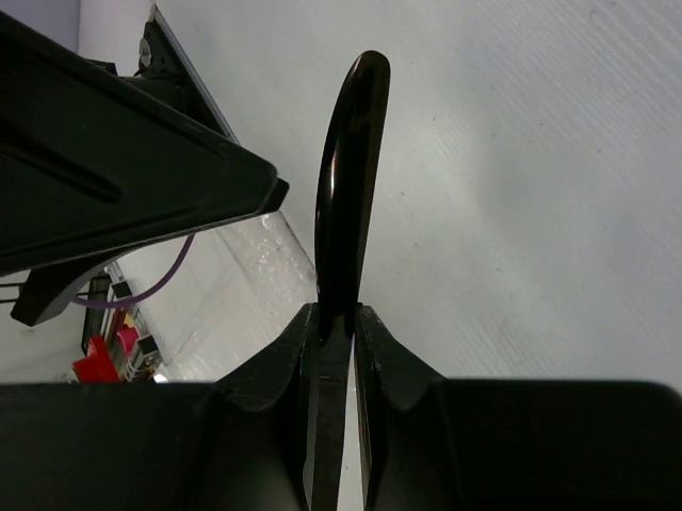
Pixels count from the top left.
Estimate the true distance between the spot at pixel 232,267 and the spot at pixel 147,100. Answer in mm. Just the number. 396
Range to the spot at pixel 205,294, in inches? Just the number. 21.7
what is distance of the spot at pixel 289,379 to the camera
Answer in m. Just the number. 0.079
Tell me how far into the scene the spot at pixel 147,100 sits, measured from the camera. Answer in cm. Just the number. 9.1
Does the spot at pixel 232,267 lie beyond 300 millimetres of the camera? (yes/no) Yes
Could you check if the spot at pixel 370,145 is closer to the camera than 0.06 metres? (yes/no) No
